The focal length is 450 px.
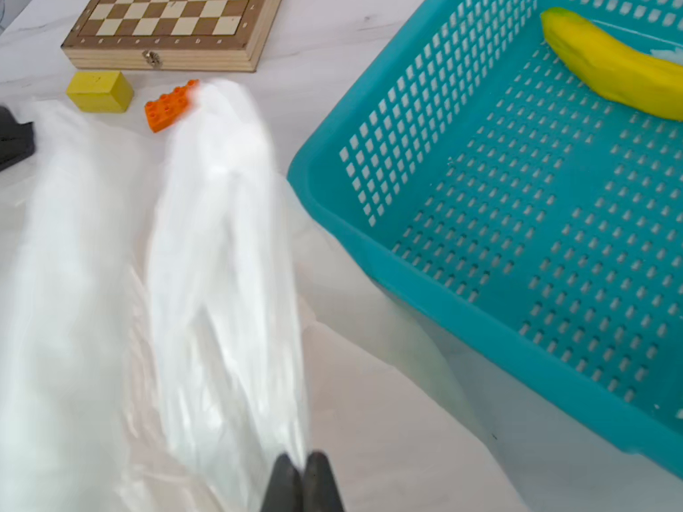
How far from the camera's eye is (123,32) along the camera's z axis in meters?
0.466

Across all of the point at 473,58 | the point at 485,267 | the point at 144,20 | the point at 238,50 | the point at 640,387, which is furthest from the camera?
the point at 144,20

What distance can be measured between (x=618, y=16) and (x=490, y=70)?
11.3 cm

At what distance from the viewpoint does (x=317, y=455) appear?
9.2 centimetres

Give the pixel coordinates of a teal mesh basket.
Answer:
(434,74)

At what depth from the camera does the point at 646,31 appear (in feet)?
1.256

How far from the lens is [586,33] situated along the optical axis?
1.180 ft

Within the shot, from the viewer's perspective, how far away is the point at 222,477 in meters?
0.108

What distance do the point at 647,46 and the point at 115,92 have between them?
19.34 inches

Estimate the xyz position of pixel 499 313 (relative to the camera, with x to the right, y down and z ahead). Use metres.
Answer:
(0.104, 0.035, 0.317)

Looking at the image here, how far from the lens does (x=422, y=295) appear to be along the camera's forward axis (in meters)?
0.222

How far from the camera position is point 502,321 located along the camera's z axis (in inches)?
12.39

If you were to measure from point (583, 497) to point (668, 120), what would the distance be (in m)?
0.260

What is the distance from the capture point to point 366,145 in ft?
0.978

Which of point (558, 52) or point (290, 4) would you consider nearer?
point (558, 52)

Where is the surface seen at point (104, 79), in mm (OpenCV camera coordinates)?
(-252, -176, 439)

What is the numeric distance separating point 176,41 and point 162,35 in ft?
0.076

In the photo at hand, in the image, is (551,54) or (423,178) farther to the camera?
(551,54)
